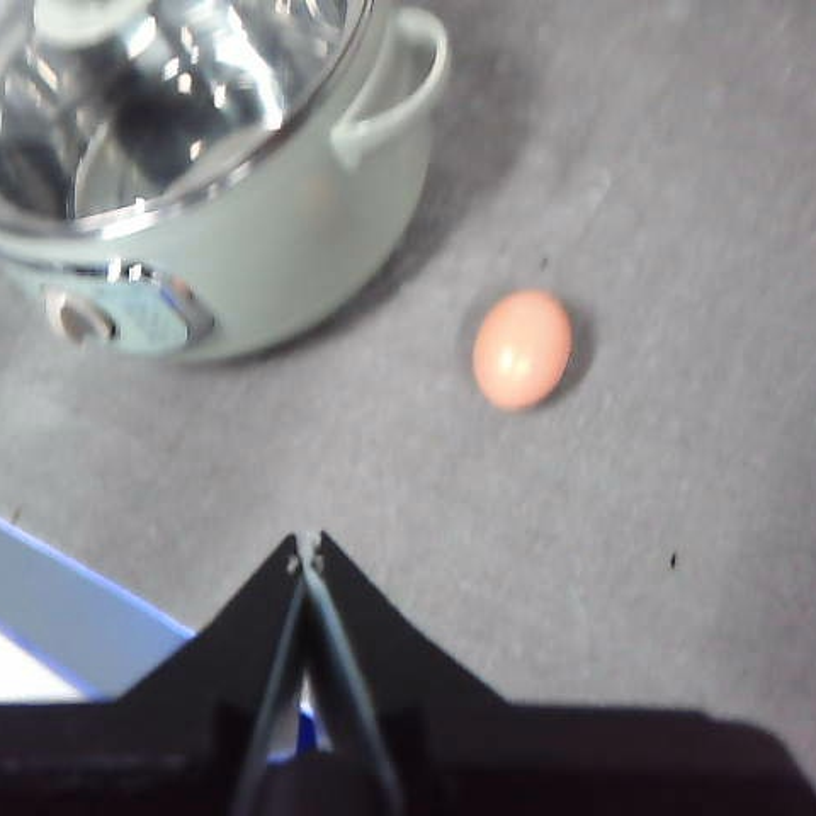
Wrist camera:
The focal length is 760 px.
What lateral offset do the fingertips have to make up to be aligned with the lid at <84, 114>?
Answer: Left 13.9 centimeters.
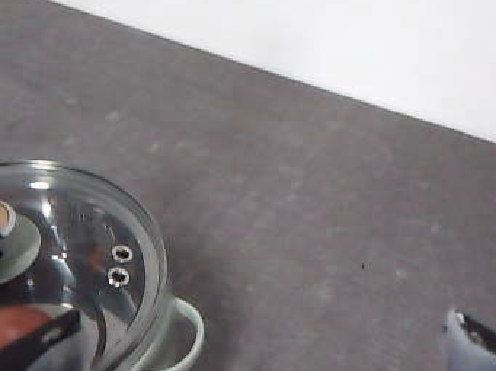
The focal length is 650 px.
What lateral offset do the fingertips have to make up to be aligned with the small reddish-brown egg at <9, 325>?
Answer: Left 19.5 centimeters.
